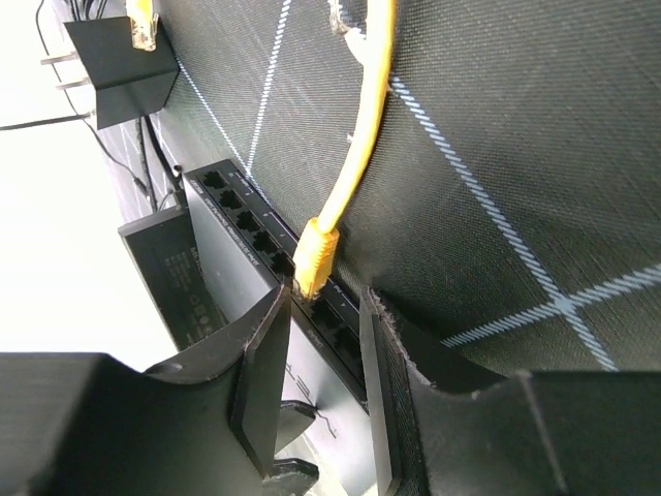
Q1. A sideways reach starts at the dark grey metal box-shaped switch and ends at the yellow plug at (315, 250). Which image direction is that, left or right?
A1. Right.

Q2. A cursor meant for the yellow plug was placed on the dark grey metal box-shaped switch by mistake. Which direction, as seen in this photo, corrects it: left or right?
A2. Right.

